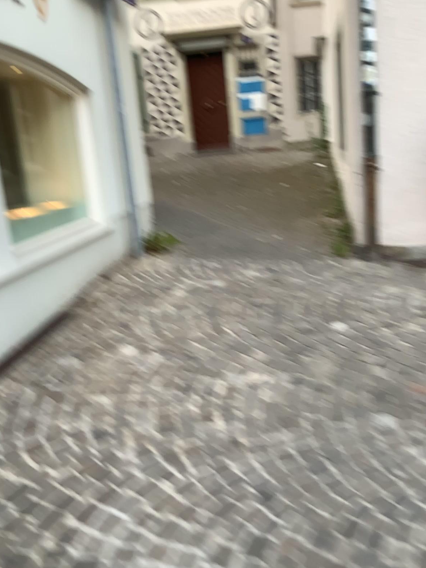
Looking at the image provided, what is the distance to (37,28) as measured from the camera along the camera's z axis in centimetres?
393

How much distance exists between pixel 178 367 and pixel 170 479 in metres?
0.98

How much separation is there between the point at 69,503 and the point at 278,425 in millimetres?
987

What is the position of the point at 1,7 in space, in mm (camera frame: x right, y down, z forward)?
(-1298, -1703, 3503)

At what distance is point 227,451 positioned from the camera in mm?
2495

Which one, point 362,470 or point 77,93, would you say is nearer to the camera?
point 362,470

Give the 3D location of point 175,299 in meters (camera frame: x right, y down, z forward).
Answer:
(-0.28, 0.12, 4.35)

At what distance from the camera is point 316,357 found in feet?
10.9

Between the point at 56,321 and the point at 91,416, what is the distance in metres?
1.38

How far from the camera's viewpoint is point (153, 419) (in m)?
2.76

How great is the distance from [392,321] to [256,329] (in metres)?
0.88

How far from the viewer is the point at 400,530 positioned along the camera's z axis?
2.02 m

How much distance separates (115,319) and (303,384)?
1.54 m

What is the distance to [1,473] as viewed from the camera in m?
2.42

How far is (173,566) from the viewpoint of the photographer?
1.91 m

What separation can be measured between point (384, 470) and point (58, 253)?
2.80m

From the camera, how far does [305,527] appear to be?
80.8 inches

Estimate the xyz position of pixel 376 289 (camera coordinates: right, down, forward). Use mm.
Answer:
(1243, 40, 4336)

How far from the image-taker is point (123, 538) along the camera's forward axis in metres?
2.04

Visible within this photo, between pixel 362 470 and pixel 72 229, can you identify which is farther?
pixel 72 229
